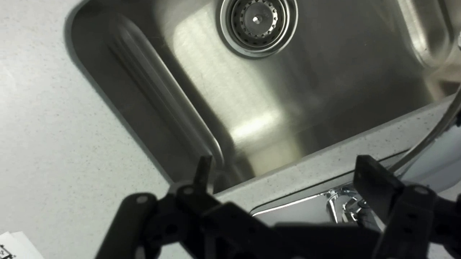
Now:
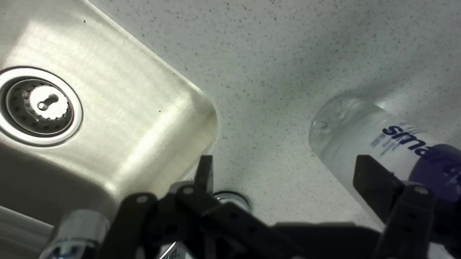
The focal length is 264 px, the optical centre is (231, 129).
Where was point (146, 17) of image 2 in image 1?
out of view
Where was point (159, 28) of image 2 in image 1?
out of view
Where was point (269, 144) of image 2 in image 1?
out of view
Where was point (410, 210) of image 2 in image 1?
on the gripper
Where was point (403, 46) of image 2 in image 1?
out of view
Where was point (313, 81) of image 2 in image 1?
out of view
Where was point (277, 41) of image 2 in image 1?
out of view
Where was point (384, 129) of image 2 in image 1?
out of view
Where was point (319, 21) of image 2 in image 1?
out of view
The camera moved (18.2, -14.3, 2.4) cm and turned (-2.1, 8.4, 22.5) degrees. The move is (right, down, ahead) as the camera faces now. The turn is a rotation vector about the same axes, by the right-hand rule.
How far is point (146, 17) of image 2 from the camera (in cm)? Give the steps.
In image 1: out of view, so can't triangulate
Depth ≈ 19.8 cm
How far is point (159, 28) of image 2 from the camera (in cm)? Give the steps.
In image 1: out of view, so can't triangulate
Depth ≈ 20.3 cm
